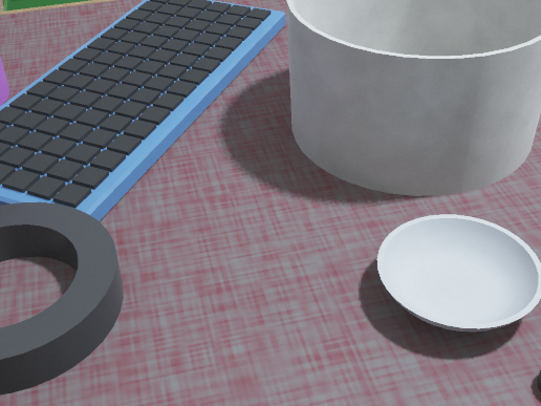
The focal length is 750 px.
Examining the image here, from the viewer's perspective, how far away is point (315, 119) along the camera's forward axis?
46.5 centimetres

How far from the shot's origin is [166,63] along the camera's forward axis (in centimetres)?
56.8

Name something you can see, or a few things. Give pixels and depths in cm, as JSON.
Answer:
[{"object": "pot", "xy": [434, 99], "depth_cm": 41.4}, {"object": "keyboard", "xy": [104, 108], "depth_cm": 51.6}, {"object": "bowl", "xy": [460, 272], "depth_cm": 40.1}]

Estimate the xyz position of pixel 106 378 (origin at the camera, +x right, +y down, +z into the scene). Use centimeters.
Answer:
(-7.8, 8.3, 35.7)

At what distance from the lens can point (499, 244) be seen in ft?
1.32

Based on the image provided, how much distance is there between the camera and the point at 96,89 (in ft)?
1.76

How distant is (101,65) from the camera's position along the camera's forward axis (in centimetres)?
56.4

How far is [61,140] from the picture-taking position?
0.49 metres

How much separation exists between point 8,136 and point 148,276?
15.8cm

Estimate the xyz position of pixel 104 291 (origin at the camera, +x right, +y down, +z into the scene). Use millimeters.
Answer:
(-82, 43, 368)

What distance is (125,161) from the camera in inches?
18.56

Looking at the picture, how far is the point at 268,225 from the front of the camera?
441mm
